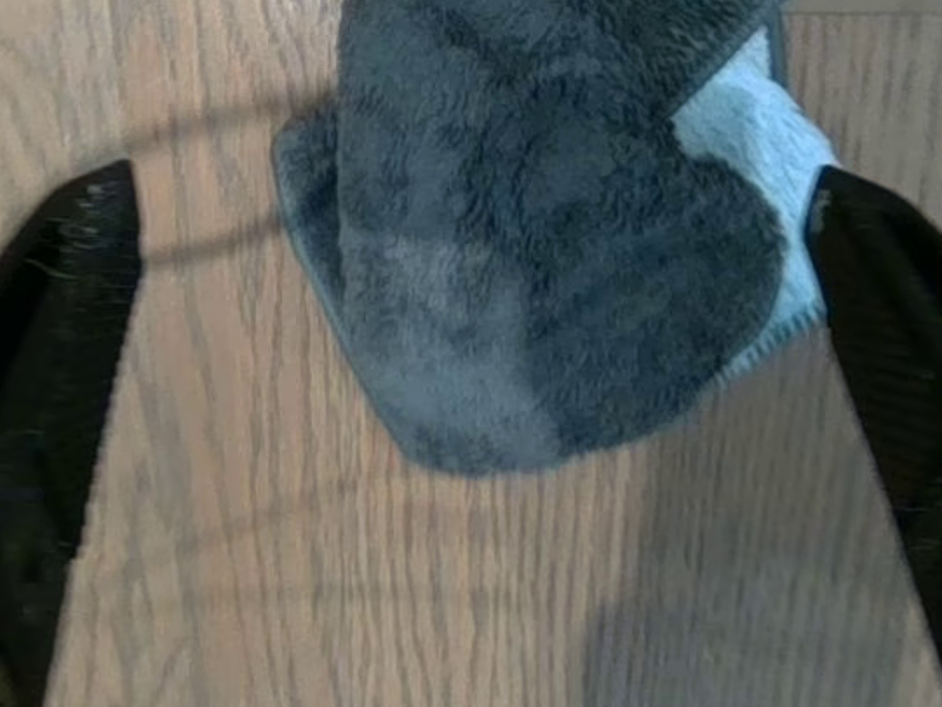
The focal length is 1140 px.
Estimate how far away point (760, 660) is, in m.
0.341
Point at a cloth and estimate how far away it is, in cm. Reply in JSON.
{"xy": [538, 138], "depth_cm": 24.3}
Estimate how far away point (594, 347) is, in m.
0.273
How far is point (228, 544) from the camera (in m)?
0.353
